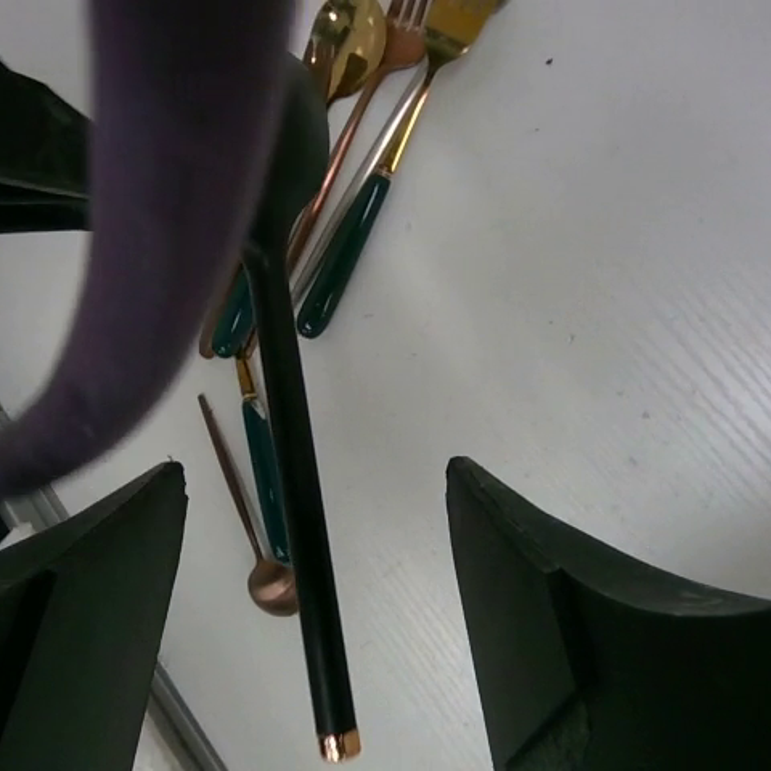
How much distance separates the camera from the teal handle at column 342, row 252? (in centimetres)
29.7 cm

Please check if the fingers are aligned to the teal handle at column 342, row 252 within 4 cm. Reply YES or NO.
NO

How far laterally do the gripper fingers have to travel to be aligned with the gold spoon at column 272, row 579? (in centimetres)
Left: 2.7 cm

can u tell if the gold fork at column 453, row 24 is left or right of gripper
Right

